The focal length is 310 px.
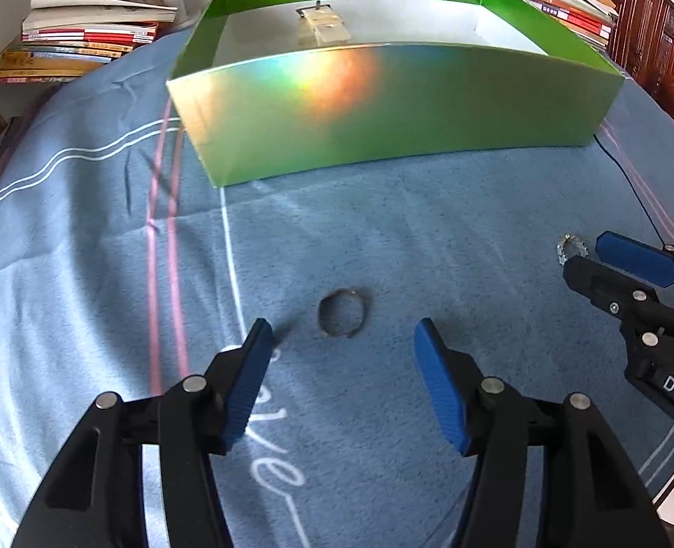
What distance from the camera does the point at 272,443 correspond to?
11.1cm

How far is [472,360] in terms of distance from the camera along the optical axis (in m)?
0.09

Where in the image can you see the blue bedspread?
(60, 237)

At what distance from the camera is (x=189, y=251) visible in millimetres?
148

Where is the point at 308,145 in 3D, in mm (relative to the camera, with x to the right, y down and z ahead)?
(-14, -64, 148)

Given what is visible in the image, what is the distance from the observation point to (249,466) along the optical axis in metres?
0.11

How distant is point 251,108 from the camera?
0.391 feet

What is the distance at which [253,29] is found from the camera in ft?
0.74

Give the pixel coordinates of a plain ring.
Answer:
(342, 312)

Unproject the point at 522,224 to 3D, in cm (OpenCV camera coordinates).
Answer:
(10.2, -2.5, 14.9)

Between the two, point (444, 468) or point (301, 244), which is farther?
point (301, 244)

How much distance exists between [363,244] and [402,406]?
7.6cm

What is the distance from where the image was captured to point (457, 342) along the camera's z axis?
12.7 centimetres

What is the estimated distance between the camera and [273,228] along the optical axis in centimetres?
15.3

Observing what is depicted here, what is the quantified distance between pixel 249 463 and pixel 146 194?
161 millimetres

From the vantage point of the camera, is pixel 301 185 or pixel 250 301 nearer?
pixel 250 301

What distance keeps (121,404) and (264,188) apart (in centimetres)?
13.0

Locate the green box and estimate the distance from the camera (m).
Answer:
[392, 115], 0.137 m

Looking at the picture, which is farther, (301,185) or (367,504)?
(301,185)

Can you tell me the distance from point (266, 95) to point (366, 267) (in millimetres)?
88
